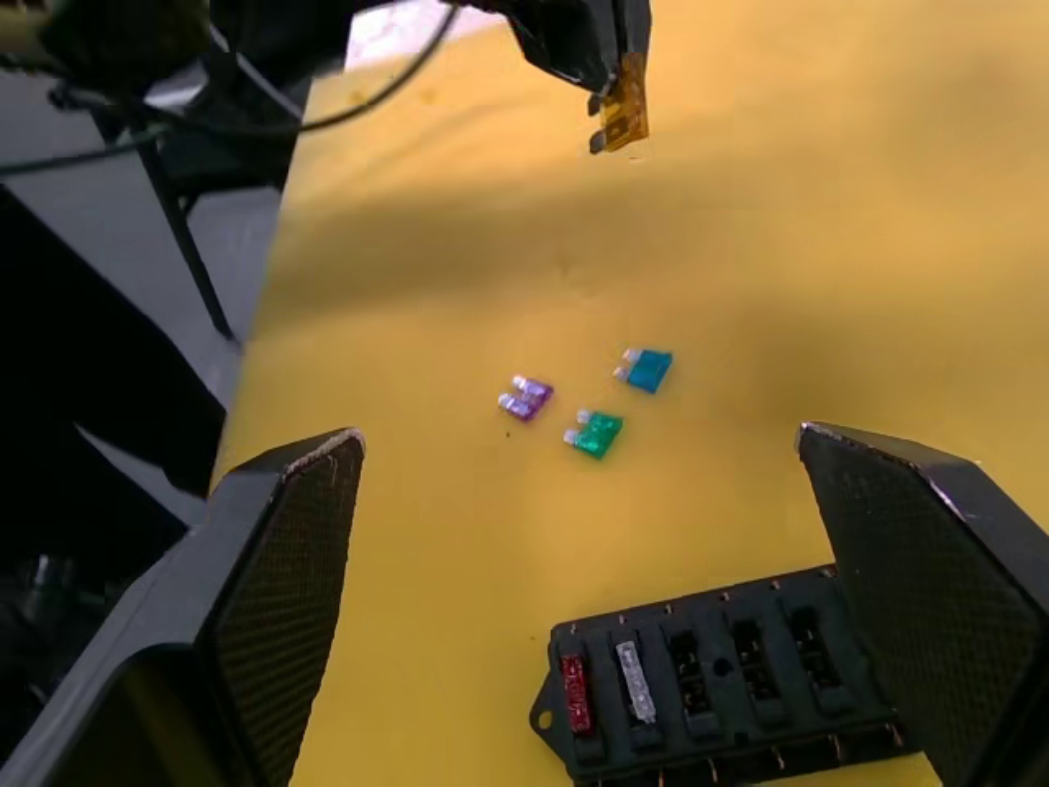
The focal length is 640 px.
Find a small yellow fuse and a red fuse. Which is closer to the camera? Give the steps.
Small yellow fuse: pixel (623, 117), depth ≈ 18.3 cm
Red fuse: pixel (574, 692), depth ≈ 16.2 cm
Compare the depths: 16.2 < 18.3
Closer to the camera: red fuse
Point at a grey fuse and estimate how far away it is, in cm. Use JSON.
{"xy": [636, 679], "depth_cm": 16.1}
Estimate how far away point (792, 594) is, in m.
0.168
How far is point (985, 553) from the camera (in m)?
0.063
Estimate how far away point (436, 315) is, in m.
0.298
